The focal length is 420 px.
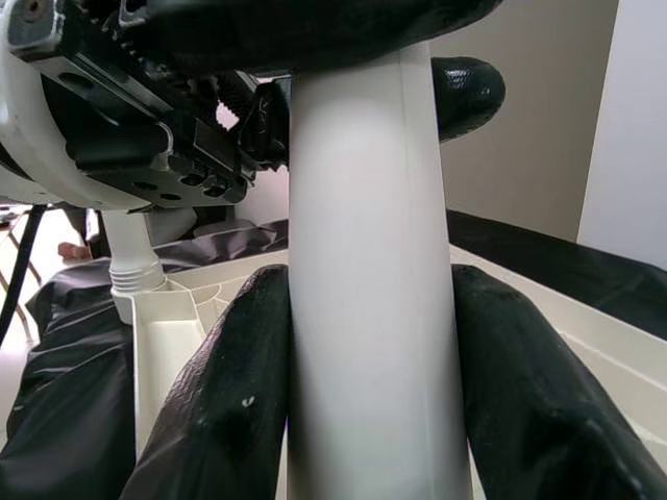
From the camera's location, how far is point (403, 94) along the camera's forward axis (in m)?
0.08

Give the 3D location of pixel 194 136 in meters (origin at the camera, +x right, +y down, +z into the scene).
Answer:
(-0.033, -0.026, 0.099)

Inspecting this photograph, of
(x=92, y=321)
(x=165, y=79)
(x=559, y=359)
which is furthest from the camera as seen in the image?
(x=92, y=321)

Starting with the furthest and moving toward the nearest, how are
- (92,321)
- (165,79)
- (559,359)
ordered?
1. (92,321)
2. (165,79)
3. (559,359)

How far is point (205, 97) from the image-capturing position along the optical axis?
0.11m

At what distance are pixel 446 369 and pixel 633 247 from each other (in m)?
0.54

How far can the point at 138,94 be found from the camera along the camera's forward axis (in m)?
0.09

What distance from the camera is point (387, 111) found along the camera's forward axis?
0.08 m

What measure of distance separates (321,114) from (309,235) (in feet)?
0.08

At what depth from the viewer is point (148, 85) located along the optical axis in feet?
0.29

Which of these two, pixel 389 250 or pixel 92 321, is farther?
pixel 92 321

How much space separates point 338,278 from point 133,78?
2.35 inches

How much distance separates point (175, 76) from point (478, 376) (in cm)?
8.4

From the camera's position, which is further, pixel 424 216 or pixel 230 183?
pixel 230 183

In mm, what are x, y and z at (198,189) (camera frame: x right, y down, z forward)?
(-37, -15, 114)

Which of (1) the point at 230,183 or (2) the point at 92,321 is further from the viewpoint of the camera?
(2) the point at 92,321

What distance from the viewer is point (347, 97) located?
0.260 ft

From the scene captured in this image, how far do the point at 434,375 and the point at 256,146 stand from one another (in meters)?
0.08

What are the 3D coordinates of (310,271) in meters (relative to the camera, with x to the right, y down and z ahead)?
(-0.005, 0.005, 0.079)

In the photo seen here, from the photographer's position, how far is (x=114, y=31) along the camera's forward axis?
0.274 ft

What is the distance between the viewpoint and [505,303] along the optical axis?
7.2 centimetres

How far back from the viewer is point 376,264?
0.07 meters

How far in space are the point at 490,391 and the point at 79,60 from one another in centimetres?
9.4
